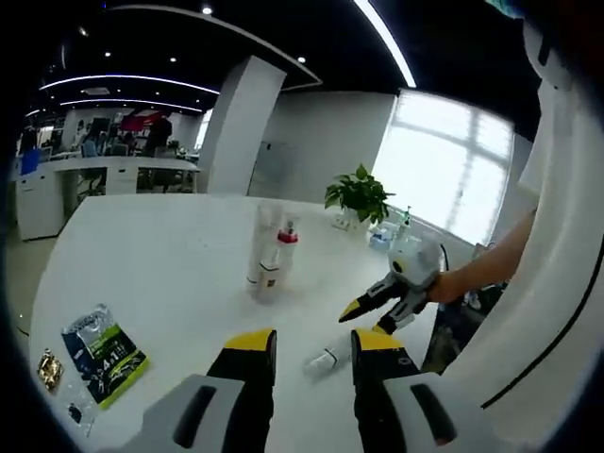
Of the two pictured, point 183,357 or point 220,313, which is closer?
point 183,357

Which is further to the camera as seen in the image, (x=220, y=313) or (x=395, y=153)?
(x=395, y=153)

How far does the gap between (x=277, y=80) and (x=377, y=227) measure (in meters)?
2.664

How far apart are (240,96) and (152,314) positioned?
2853 mm

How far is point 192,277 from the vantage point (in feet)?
1.157

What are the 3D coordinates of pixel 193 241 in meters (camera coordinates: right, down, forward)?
(-0.325, 0.004, 0.487)

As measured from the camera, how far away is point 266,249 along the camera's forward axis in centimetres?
34.7

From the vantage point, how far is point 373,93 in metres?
2.297

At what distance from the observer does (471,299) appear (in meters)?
1.118

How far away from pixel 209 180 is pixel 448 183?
3.106 meters

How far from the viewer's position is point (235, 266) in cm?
45.0

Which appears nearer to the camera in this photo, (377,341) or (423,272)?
(377,341)

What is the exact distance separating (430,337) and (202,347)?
0.479 metres

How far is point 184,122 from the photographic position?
410.3cm

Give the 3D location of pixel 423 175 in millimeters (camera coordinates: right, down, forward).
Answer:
(1407, -808, 2122)

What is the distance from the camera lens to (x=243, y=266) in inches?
18.15

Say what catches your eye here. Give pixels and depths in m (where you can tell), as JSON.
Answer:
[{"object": "white table", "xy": [160, 255], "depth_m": 0.370}, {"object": "potted plant", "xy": [358, 193], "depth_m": 1.038}, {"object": "gold packet", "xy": [49, 368]}]

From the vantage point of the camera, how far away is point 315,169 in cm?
298.6
